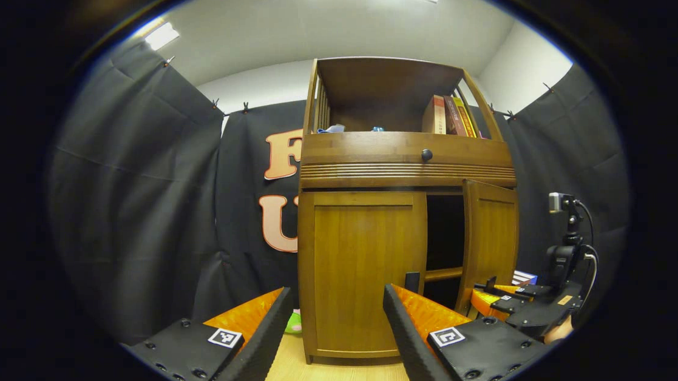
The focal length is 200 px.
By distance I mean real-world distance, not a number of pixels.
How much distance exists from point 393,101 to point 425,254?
2.627 ft

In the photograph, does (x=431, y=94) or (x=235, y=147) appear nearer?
(x=431, y=94)

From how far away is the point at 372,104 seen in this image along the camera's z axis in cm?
86.4

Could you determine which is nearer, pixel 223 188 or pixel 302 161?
pixel 302 161

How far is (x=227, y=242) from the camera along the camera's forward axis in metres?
0.854

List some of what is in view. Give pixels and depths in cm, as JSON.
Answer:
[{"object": "shoe cabinet", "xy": [403, 161], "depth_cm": 42.3}]

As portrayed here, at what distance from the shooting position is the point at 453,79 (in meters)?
0.622

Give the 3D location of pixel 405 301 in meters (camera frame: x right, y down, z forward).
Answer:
(0.049, 0.091, 0.115)

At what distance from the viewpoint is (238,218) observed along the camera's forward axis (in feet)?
3.028

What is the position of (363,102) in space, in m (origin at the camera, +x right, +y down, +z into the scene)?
(0.123, -0.491, 0.862)

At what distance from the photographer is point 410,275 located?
337mm

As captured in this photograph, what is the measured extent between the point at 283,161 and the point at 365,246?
755mm

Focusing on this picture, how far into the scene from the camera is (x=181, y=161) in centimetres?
66.8

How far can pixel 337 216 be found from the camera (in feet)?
1.332

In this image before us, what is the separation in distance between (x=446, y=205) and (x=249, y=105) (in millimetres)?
1402

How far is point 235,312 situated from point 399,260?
358 millimetres

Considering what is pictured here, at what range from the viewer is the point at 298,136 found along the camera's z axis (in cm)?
100.6

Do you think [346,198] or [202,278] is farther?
[202,278]
